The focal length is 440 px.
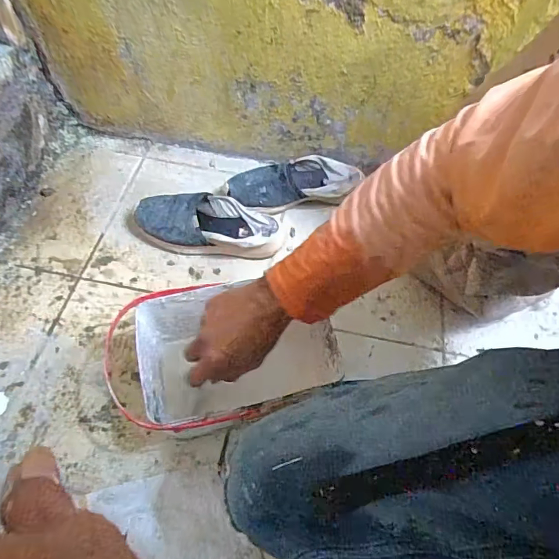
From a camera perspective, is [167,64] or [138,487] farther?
[167,64]

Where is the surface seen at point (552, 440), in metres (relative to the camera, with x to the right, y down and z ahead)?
(0.198, 0.116, 0.319)

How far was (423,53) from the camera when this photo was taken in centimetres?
67.2

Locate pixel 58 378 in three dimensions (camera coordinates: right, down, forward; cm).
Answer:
(-31.9, 14.3, 63.7)

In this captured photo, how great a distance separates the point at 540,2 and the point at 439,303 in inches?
17.54

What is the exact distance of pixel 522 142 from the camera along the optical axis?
28.4 cm

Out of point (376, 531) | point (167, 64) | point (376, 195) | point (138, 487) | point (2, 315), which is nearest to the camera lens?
point (376, 531)

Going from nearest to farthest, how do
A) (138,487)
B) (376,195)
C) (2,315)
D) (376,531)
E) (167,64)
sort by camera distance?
(376,531)
(376,195)
(138,487)
(2,315)
(167,64)

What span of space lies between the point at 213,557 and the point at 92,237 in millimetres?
535

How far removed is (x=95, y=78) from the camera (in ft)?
2.676

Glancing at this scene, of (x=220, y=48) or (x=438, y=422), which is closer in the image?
(x=438, y=422)

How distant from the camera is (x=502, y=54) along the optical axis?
0.655 metres

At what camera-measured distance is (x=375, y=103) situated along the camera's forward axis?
29.51 inches

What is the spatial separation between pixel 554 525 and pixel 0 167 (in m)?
0.868

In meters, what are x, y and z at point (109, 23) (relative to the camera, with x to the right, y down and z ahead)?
(-0.276, -0.416, 0.719)

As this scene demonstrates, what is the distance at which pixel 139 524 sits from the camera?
0.529 m

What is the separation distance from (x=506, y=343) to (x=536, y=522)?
0.455 metres

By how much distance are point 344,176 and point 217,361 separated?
1.664 feet

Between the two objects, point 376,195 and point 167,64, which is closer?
point 376,195

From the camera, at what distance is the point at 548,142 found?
0.266 meters

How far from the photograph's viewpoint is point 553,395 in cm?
34.0

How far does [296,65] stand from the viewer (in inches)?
28.56

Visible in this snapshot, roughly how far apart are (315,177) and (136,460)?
576 millimetres
